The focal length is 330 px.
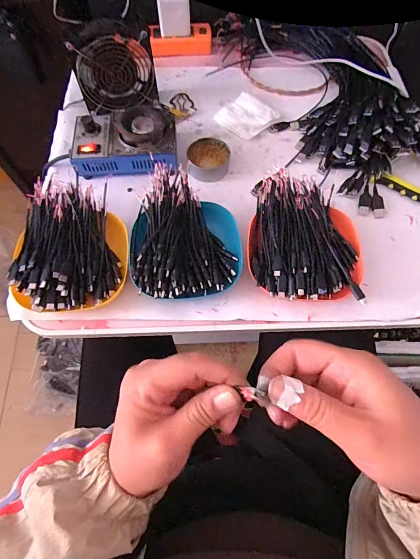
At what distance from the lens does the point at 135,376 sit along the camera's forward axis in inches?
8.54

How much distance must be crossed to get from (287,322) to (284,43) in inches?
20.73

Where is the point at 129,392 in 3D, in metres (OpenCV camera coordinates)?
(-0.053, 0.074, 0.216)

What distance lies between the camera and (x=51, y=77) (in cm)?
69.0

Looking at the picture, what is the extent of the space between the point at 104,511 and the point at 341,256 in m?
0.35

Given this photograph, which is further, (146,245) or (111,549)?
(146,245)

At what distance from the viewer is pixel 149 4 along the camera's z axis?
57.6 centimetres

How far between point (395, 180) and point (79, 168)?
17.94 inches

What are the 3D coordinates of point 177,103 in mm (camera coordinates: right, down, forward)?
(-55, -300, 562)

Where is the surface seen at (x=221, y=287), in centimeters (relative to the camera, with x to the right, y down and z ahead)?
(1.4, 1.0, 39.8)

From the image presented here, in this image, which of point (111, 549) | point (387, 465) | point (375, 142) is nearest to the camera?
point (387, 465)

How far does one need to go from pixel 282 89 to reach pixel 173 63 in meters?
0.20

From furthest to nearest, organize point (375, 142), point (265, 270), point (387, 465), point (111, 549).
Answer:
point (375, 142), point (265, 270), point (111, 549), point (387, 465)

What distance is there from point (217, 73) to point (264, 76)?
0.08m

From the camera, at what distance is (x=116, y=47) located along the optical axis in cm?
48.3

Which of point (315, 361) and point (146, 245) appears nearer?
point (315, 361)

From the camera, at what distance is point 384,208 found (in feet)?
1.52

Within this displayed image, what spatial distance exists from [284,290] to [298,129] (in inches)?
12.04

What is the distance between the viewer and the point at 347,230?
41.8 cm

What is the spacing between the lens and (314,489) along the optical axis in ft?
1.09

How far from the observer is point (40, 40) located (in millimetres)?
641

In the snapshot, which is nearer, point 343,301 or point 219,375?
point 219,375

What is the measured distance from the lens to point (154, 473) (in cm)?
20.3
